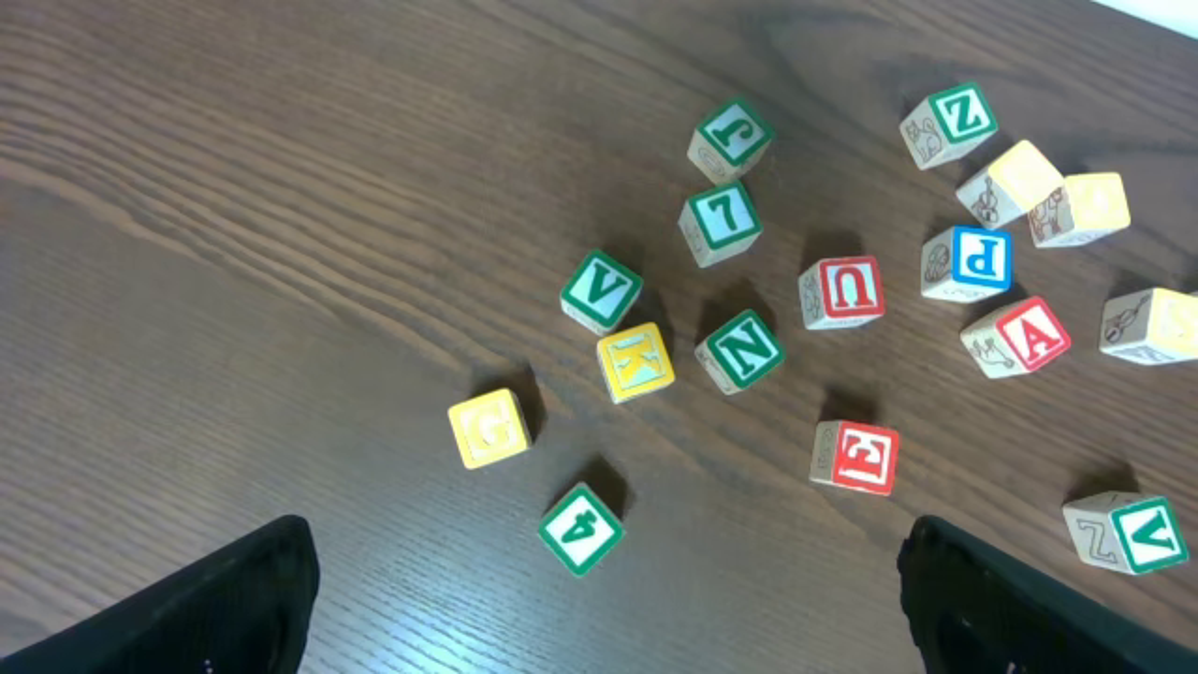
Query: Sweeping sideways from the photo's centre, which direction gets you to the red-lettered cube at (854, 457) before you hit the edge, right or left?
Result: right
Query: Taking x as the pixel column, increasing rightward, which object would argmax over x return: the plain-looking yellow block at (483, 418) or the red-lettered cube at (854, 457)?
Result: the red-lettered cube
